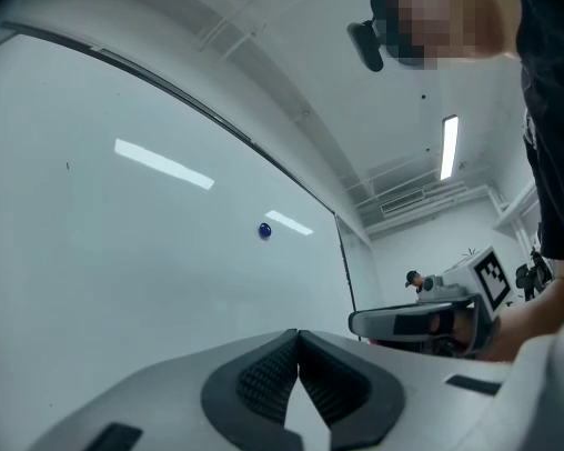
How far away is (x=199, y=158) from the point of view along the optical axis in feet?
0.985

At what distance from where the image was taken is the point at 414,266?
286.4 centimetres

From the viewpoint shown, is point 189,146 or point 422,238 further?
point 422,238

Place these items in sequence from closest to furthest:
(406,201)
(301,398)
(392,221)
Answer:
(301,398)
(406,201)
(392,221)

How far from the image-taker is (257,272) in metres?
0.302

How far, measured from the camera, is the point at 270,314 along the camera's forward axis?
282mm

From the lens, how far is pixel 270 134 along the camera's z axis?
1487mm

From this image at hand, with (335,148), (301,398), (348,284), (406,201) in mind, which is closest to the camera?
(301,398)

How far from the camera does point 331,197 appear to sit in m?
2.270

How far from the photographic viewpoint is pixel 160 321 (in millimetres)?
157

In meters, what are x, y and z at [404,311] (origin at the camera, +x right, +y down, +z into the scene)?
(0.112, 0.077, 0.117)

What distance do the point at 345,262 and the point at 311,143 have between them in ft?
7.779

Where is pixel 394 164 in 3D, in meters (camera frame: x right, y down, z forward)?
(2.074, -1.200, 2.706)

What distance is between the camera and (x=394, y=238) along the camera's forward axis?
341.4 cm

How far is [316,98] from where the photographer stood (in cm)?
183.2

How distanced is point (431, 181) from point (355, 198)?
70.40 inches

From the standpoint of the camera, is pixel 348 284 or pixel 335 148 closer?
pixel 348 284

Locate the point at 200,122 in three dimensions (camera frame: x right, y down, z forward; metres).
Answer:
(-0.181, -0.229, 0.333)

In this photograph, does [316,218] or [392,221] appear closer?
[316,218]

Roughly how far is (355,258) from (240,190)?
2315 millimetres

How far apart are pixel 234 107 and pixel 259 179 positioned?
3.784 ft

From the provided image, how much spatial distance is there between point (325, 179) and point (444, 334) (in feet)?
8.124

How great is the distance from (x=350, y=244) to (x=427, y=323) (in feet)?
7.659
